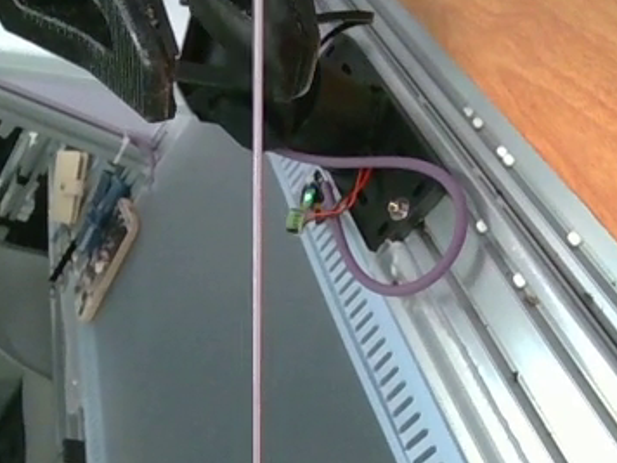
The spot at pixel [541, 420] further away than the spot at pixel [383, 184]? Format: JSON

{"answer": false}

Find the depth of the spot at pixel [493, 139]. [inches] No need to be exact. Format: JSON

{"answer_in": 16}

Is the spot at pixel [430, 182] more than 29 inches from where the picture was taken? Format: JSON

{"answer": false}

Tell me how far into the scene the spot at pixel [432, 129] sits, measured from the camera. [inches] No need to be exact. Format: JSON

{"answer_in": 18}

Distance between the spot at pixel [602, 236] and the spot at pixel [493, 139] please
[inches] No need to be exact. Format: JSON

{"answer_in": 4}

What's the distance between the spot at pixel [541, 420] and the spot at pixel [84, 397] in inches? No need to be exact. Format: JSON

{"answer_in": 23}

